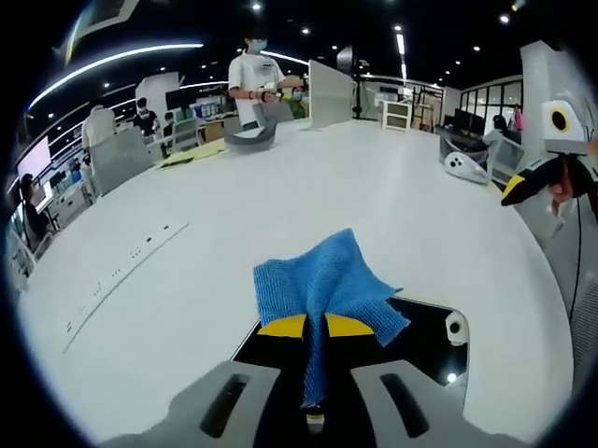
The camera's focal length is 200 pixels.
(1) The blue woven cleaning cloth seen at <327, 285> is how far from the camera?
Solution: 12.8 centimeters
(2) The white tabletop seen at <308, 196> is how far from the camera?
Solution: 29.2 centimeters
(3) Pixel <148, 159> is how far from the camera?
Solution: 98.5 centimeters
